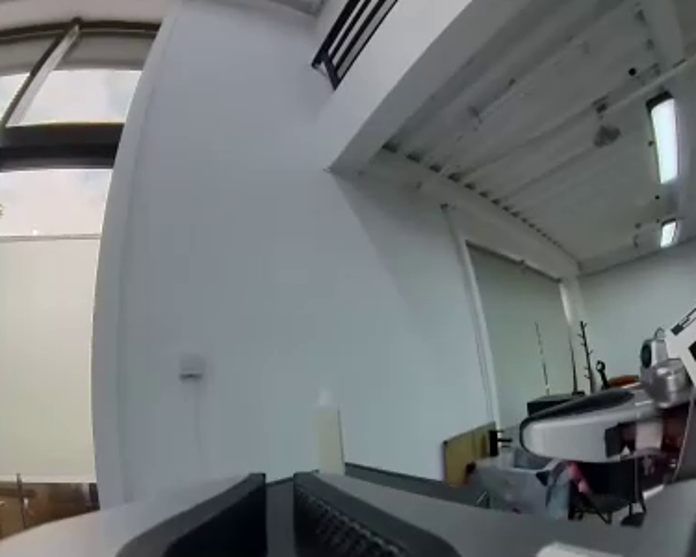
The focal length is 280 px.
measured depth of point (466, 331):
1.94 meters
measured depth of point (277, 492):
0.55 meters
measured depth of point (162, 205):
1.05 meters
